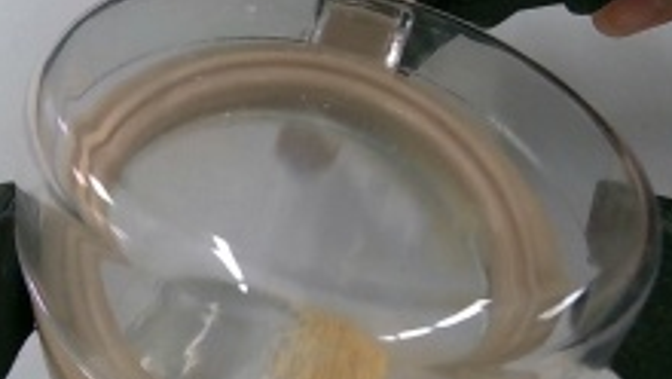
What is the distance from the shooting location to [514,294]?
0.290ft

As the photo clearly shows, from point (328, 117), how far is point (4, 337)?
0.185 ft

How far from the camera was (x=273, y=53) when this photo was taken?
101 mm

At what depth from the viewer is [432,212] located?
0.10m

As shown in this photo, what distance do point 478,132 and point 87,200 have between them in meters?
0.06

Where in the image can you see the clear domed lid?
[340, 221]

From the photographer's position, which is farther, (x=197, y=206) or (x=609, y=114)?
(x=609, y=114)

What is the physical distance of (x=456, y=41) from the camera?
0.380 feet

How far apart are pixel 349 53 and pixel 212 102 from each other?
0.080 ft

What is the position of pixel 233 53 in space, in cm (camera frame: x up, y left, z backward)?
(2.0, 1.6, -9.9)

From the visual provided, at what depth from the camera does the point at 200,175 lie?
0.294 ft

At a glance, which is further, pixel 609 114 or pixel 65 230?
pixel 609 114

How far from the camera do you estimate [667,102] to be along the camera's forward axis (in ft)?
0.94

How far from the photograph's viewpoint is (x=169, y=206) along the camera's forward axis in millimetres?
85

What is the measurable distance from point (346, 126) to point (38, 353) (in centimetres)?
11.6

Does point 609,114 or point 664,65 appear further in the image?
point 664,65

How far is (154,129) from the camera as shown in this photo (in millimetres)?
90

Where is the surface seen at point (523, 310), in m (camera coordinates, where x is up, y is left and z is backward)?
(-0.015, -0.023, -0.087)
